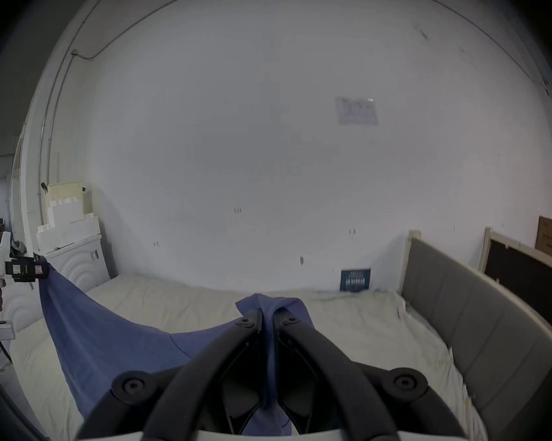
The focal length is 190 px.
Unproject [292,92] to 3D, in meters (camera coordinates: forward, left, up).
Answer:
(0.845, -0.094, 0.683)

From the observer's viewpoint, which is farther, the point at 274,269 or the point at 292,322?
the point at 274,269

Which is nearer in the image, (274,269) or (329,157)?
(329,157)

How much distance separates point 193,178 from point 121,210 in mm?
764

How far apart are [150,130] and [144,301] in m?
1.105

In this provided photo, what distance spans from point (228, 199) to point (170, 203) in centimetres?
41.1

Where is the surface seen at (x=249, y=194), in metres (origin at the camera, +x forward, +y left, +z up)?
(0.971, 0.142, 0.136)

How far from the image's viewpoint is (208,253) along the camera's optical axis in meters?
1.062

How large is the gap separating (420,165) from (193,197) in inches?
51.97

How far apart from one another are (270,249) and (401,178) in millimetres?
817

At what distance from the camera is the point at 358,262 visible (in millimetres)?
946

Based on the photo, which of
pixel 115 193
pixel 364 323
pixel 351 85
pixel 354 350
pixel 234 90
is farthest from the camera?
pixel 115 193

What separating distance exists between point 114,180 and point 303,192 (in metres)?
1.449

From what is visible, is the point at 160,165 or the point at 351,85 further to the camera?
the point at 160,165

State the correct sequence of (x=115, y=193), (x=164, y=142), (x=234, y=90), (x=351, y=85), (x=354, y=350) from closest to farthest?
1. (x=354, y=350)
2. (x=351, y=85)
3. (x=234, y=90)
4. (x=164, y=142)
5. (x=115, y=193)

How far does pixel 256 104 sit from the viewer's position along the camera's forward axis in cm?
88.2

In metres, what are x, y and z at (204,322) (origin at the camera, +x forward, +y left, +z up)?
(0.719, 0.323, -0.460)

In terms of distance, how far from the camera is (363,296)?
2.824 feet

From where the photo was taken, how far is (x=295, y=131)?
0.883 meters

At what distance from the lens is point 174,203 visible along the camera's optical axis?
1.043m

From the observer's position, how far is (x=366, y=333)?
1.912ft

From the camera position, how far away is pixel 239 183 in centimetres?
96.7

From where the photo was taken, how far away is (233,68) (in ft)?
2.800
